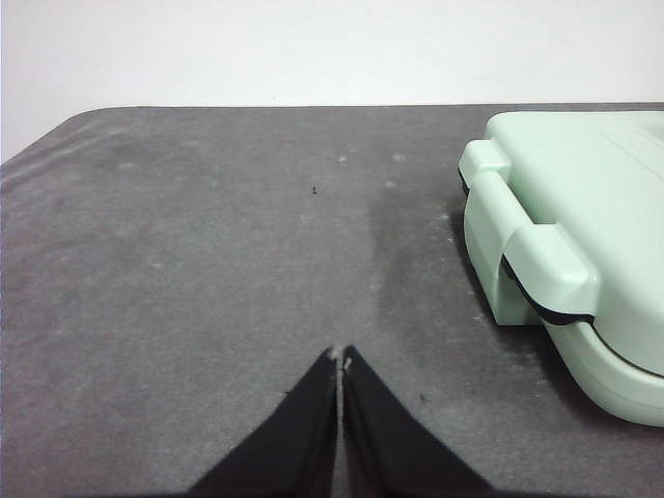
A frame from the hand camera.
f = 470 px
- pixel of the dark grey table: (209, 260)
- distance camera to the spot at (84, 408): 247 mm
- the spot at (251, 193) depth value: 451 mm
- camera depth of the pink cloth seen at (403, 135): not visible
